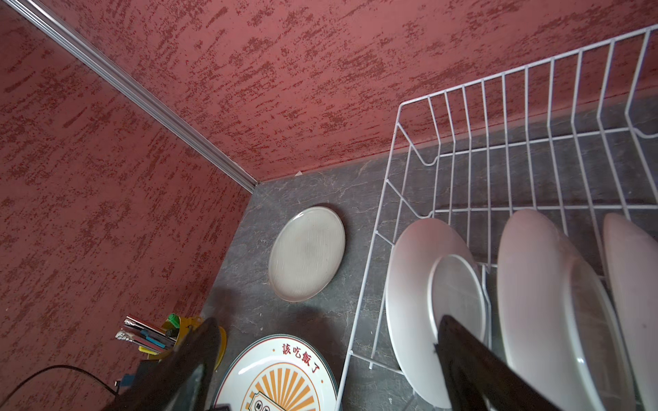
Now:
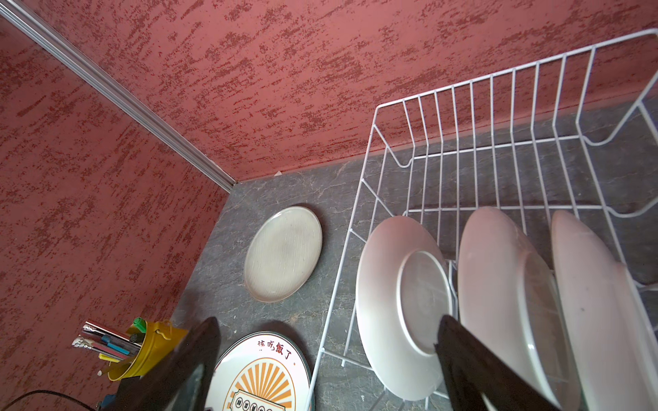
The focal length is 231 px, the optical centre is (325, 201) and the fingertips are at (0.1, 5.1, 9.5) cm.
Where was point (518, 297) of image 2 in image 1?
[564, 306]
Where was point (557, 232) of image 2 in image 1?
[608, 236]
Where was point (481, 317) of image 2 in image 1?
[522, 325]
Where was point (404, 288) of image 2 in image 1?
[435, 292]
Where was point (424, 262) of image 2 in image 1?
[455, 266]
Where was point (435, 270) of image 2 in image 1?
[467, 274]
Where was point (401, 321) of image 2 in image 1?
[432, 325]
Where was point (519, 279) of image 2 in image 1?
[564, 287]
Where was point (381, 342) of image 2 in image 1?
[412, 347]
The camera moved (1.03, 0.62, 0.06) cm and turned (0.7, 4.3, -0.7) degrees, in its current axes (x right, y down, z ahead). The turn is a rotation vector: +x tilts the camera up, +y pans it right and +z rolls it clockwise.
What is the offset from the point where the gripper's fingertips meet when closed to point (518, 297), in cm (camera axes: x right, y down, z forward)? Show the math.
Match in image 1: (564, 306)
Lens distortion: small
With the camera's turn undone = (564, 306) rotated by (-0.7, -4.3, 0.7) degrees = (531, 305)
Disparity in x = 531 - 518 = 13 px
Pixels from centre = 531 - 325 = 206 px
Depth = (focal length × move right - pixels from centre × move ahead) / disparity = (231 × 1.03 - 206 × 0.06) / 13 = (237.93 - 12.36) / 13 = 225.57 / 13 = 17.4 cm
Right of the camera ≈ 14.6 cm
Down from the camera ≈ 6.8 cm
From the fingertips = (right, down, depth) - fingertips = (14.6, 6.8, 17.4) - (0.1, 5.1, 9.5) = (14.5, 1.7, 7.9) cm
Between the fingers? no
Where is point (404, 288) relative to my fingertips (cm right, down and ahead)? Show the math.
Match in image 1: (435, 292)
Lens distortion: small
With the camera's turn undone = (435, 292) rotated by (-0.7, -4.3, 0.7) degrees = (414, 294)
Disparity in x = 414 - 404 = 10 px
Pixels from centre = 414 - 325 = 89 px
Depth = (focal length × move right - pixels from centre × move ahead) / disparity = (231 × 1.03 - 89 × 0.06) / 10 = (237.93 - 5.34) / 10 = 232.59 / 10 = 23.3 cm
Right of the camera ≈ 8.0 cm
Down from the camera ≈ 8.2 cm
From the fingertips = (right, down, depth) - fingertips = (8.0, 8.2, 23.3) - (0.1, 5.1, 9.5) = (7.9, 3.1, 13.8) cm
Between the fingers? no
